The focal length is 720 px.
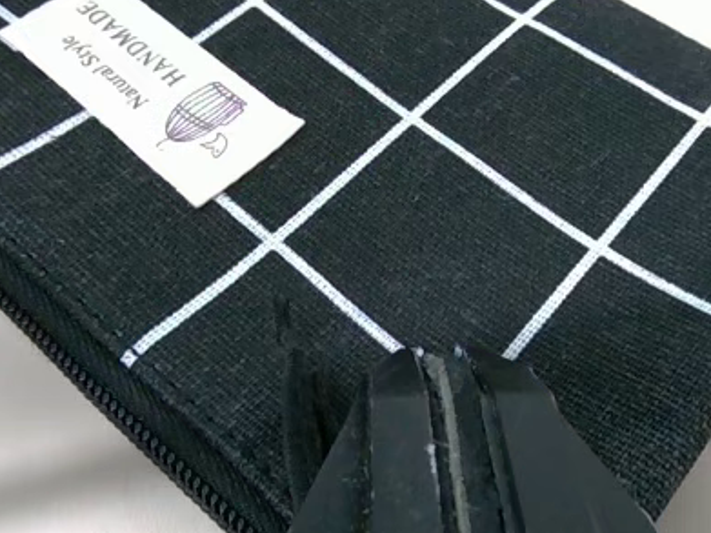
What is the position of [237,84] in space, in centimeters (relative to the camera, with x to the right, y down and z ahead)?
(-2.1, -3.3, 13.2)

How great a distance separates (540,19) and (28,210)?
10.3 cm

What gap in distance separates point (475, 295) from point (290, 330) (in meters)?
0.029

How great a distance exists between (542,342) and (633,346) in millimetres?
13

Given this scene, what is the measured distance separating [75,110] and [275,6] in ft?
0.146

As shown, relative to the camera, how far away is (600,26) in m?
0.145

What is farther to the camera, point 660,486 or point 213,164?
point 213,164

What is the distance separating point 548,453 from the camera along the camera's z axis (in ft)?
0.222

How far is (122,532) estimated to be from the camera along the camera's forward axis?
0.345 feet

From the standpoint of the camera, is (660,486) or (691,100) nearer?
(660,486)

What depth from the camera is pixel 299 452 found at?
93 millimetres

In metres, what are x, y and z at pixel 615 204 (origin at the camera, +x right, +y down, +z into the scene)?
(0.044, -0.010, 0.120)

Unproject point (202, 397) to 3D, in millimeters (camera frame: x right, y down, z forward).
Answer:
(-21, 18, 98)

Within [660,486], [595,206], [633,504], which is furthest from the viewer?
[595,206]

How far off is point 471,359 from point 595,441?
0.90 inches

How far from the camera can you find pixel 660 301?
0.109m

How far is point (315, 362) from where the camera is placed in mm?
102

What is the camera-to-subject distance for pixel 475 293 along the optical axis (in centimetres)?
11.0

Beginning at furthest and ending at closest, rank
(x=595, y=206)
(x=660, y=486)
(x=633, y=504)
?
(x=595, y=206), (x=660, y=486), (x=633, y=504)

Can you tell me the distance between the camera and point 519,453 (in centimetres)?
6.7

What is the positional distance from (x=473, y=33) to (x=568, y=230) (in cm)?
4.9

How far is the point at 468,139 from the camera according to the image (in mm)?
127

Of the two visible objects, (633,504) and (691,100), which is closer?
(633,504)
